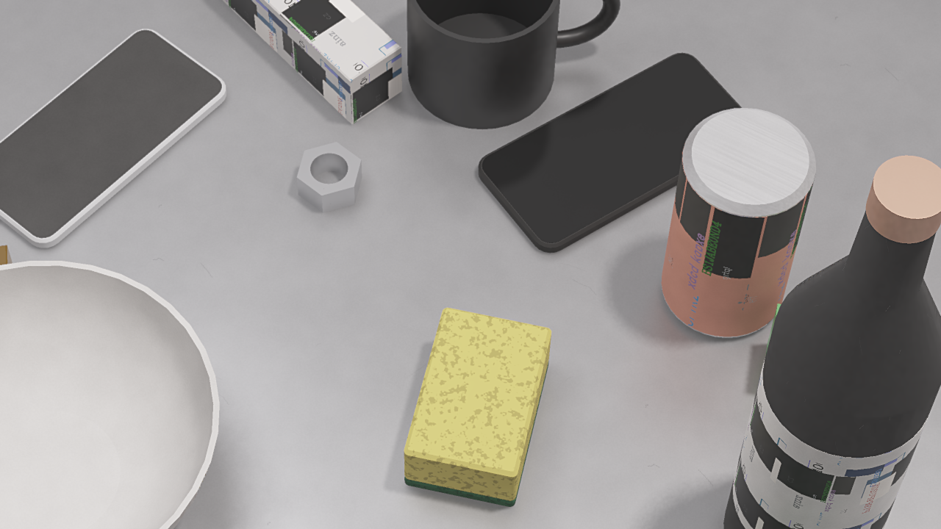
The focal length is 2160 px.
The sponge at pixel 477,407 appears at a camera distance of one thousand eighty-one millimetres.
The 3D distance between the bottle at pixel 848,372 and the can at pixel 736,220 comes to one hundred seventy millimetres.
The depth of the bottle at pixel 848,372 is eight hundred ninety-nine millimetres.
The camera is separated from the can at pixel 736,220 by one thousand fifty-two millimetres.
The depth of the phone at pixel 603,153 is one thousand two hundred two millimetres.
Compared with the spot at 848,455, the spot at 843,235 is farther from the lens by two hundred forty-seven millimetres.
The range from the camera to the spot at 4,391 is one thousand one hundred twelve millimetres.
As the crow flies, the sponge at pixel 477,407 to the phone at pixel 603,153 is one hundred ninety-four millimetres.
